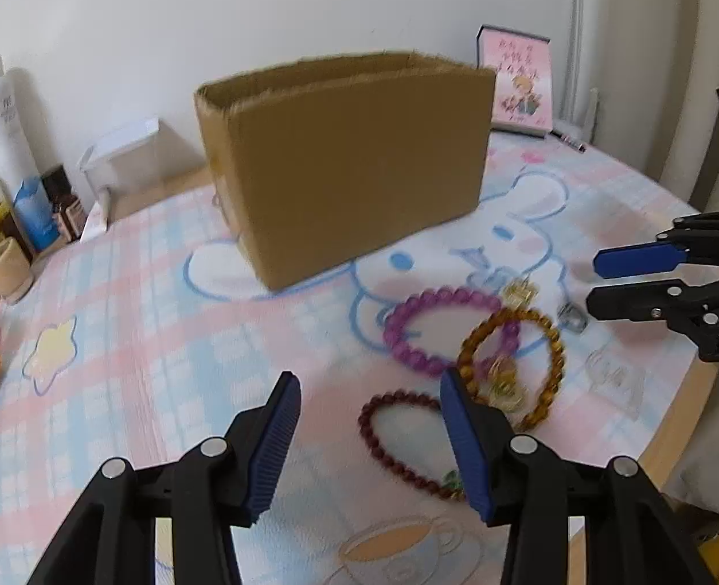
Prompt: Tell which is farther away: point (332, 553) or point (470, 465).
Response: point (332, 553)

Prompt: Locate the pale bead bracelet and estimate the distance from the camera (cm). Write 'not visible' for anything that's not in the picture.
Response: not visible

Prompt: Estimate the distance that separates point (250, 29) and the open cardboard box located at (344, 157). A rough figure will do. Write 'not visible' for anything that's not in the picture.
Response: 30cm

